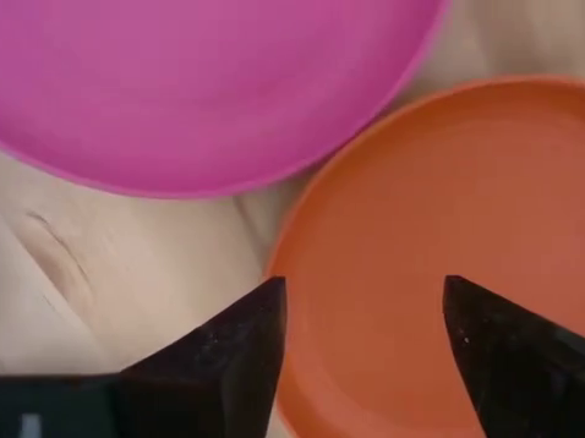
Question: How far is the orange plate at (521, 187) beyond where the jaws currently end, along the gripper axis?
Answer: approximately 7.4cm

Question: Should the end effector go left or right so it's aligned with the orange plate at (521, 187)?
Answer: right

